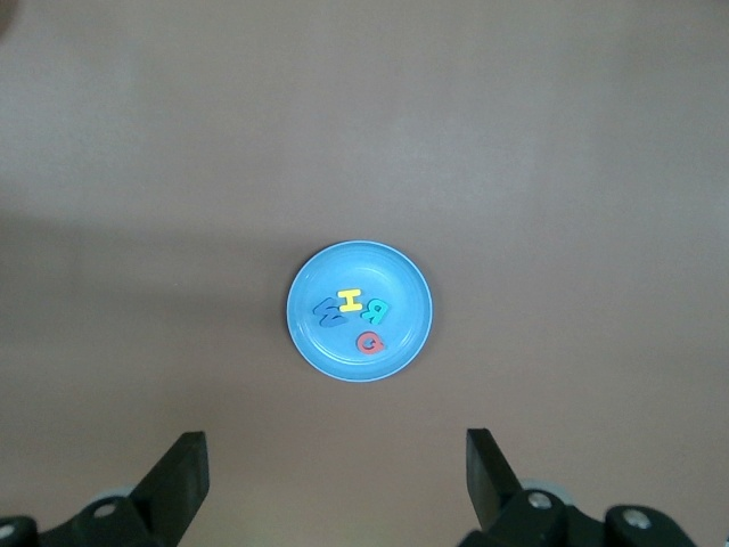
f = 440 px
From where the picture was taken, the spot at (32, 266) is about 0.600 metres away.
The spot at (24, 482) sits 0.654 metres from the camera.
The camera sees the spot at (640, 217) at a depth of 0.606 metres.
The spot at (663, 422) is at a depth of 0.659 metres.
